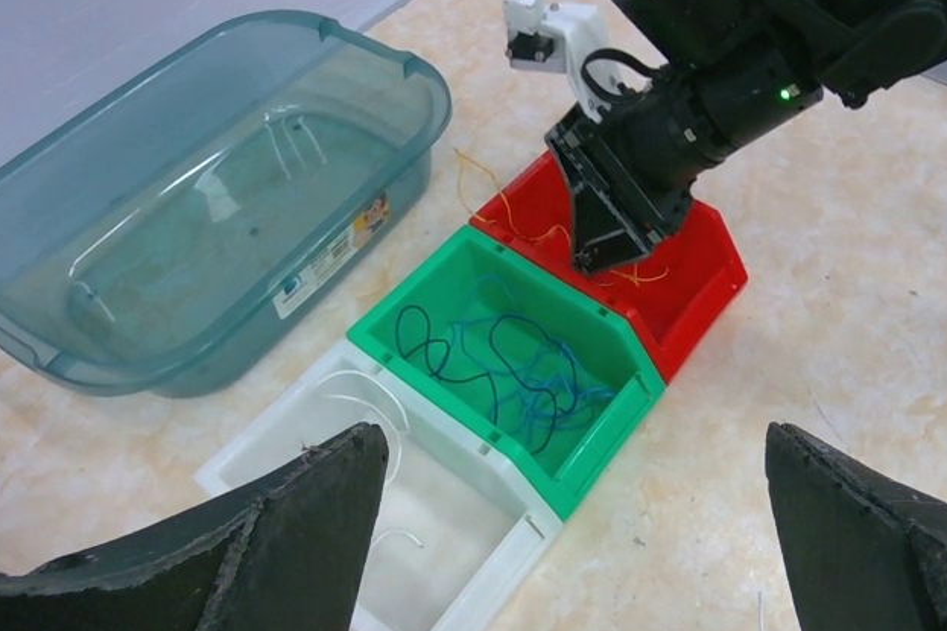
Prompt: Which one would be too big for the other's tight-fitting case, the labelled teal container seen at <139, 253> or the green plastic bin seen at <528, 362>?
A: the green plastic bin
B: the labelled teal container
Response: B: the labelled teal container

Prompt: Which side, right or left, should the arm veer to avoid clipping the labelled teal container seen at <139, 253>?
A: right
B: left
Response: A: right

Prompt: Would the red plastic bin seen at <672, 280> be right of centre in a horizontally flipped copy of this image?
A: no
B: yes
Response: A: no

